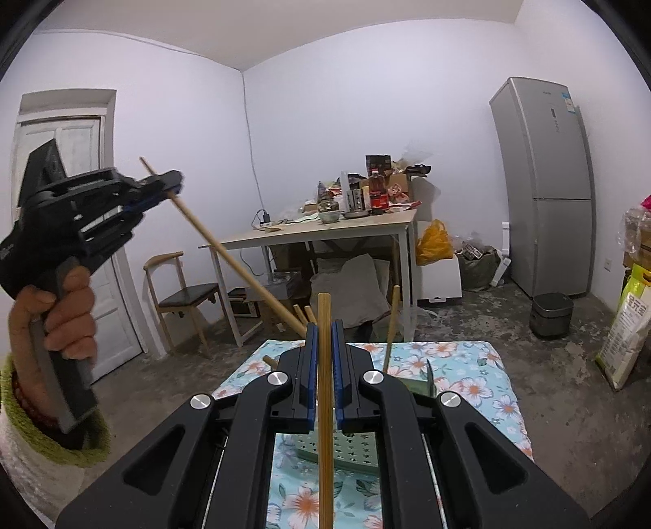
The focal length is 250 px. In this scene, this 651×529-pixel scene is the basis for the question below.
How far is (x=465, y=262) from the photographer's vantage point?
5.645ft

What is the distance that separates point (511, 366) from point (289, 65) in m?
3.30

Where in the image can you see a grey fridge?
(545, 183)

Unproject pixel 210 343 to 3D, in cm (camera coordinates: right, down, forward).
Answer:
(-83.6, 55.4, 168.5)

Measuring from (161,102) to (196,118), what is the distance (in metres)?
0.42

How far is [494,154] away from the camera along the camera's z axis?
1643 mm

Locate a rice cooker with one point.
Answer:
[551,313]

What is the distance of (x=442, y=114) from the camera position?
173.4cm

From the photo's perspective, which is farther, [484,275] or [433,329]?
[484,275]

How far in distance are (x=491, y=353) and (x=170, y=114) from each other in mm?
2516

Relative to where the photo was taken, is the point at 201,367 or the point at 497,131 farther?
the point at 497,131

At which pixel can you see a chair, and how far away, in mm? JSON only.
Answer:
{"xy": [183, 293], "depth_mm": 1604}

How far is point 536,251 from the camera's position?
4.224 feet

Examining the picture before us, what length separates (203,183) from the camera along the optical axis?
6.475 ft

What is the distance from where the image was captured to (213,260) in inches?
57.44

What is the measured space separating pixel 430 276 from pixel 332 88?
2018mm

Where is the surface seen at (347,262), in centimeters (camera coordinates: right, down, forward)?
(16.5, -4.6, 168.9)

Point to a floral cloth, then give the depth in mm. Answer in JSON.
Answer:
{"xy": [467, 383], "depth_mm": 351}

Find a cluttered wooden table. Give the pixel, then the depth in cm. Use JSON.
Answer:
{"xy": [325, 232], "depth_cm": 108.1}

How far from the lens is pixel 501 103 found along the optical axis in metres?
1.26

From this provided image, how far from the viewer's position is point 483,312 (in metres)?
1.46

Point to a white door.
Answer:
(77, 162)

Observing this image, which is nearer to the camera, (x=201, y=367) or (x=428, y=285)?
(x=201, y=367)
